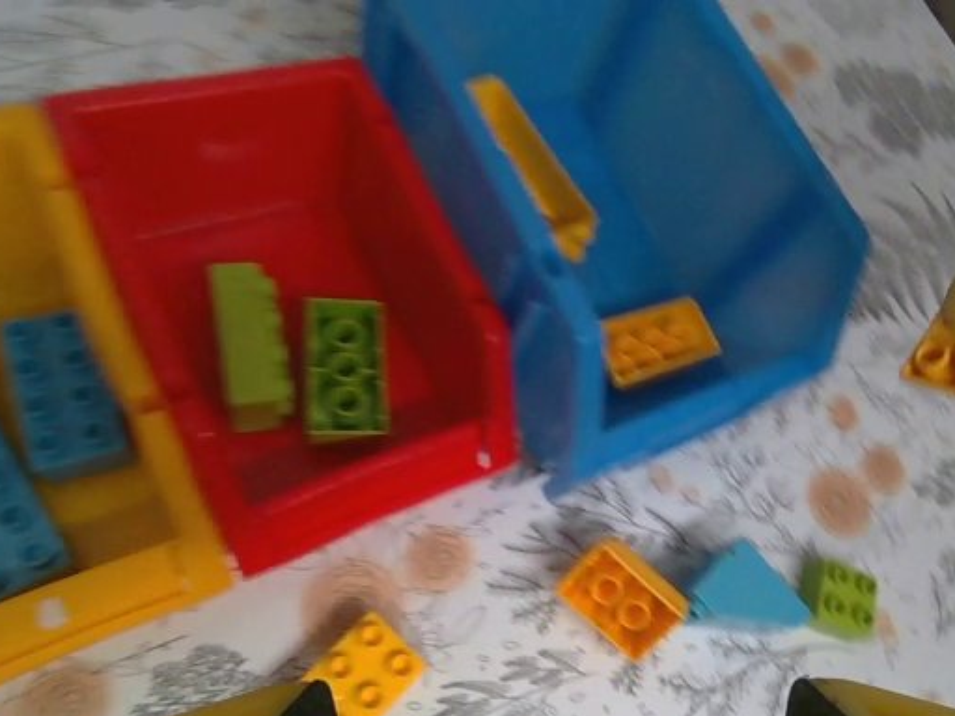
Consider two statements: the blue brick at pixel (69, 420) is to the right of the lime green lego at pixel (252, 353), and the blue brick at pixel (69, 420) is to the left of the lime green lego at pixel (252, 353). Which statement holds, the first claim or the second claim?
the second claim

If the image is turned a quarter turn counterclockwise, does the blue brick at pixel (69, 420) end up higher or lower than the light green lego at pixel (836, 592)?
lower

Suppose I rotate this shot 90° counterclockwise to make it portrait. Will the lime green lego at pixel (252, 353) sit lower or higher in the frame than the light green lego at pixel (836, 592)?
lower

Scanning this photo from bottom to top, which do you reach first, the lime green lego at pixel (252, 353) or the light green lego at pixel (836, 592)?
the light green lego

